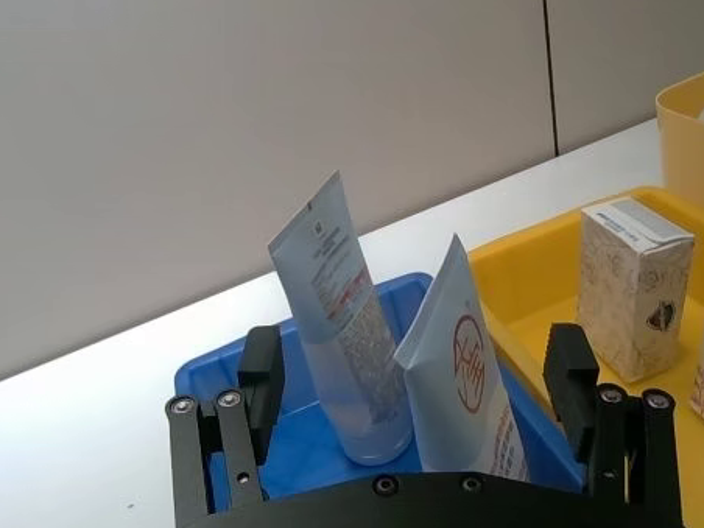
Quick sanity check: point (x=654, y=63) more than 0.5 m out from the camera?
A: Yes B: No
A: Yes
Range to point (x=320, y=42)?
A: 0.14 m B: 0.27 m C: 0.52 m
C: 0.52 m
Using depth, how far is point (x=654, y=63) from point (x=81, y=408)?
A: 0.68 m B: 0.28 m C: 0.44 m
A: 0.68 m
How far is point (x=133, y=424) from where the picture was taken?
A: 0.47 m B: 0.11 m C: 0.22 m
A: 0.47 m
